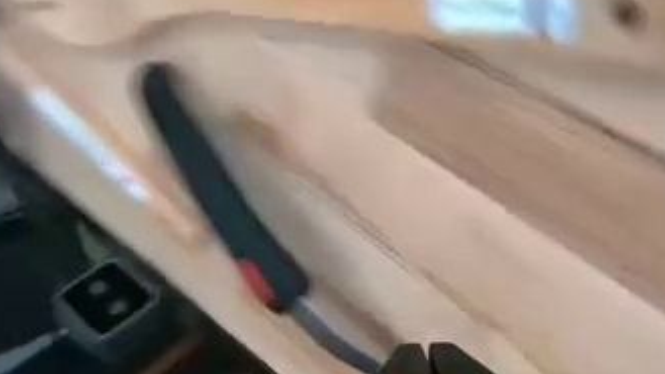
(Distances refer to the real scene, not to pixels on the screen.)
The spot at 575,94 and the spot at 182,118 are 163mm apart.
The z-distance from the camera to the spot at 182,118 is 280mm.
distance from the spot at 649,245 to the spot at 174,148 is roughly 188mm
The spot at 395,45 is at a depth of 211mm.
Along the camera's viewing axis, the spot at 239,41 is 259mm out.
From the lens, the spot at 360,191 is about 252mm away.
